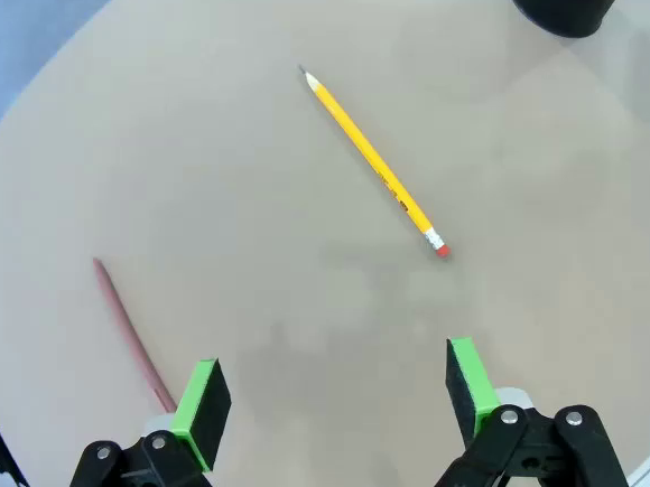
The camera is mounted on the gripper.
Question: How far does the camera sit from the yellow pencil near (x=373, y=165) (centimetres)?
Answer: 25.2 centimetres

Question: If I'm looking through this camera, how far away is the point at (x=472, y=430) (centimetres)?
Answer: 10.1 centimetres

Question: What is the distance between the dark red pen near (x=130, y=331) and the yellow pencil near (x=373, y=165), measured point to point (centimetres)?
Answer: 21.0 centimetres

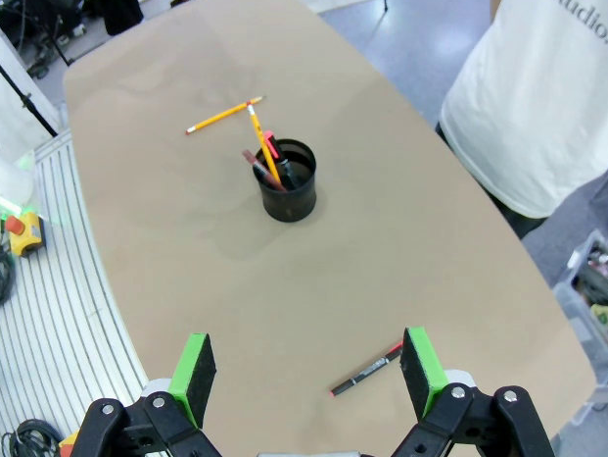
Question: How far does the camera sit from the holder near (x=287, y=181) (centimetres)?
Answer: 48.7 centimetres

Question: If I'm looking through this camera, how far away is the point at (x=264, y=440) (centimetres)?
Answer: 41.6 centimetres

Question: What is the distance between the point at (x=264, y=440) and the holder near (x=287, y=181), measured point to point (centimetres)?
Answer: 35.5 centimetres

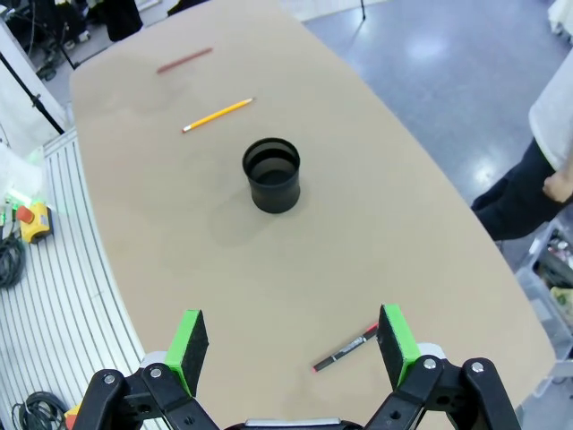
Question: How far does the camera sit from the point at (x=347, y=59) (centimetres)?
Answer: 194.8 centimetres

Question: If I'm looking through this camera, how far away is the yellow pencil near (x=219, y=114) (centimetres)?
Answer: 60.6 centimetres

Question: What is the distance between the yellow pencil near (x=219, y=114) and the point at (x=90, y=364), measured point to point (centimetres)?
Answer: 59.9 centimetres

